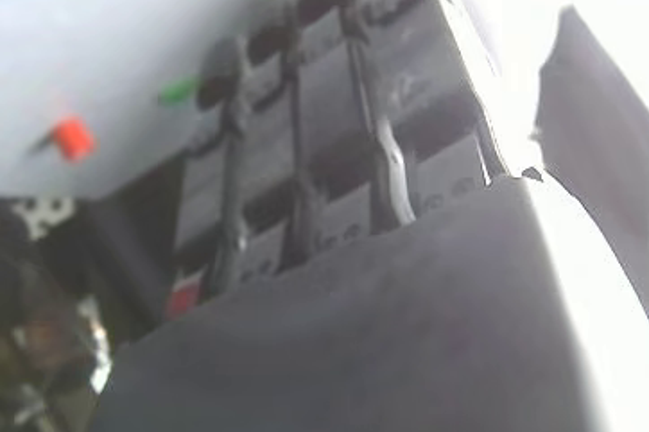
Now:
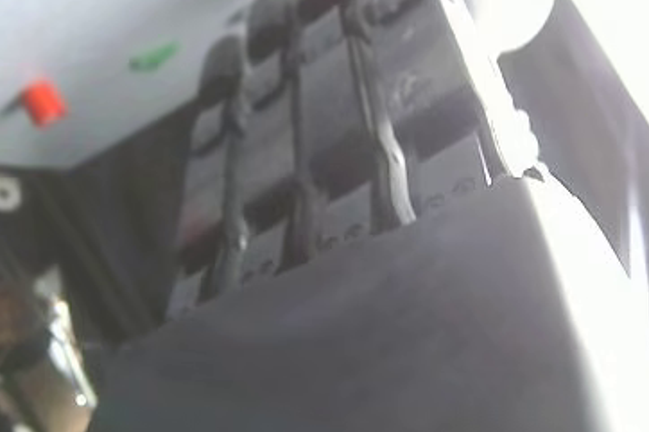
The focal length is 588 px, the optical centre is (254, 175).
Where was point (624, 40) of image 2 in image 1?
[640, 55]
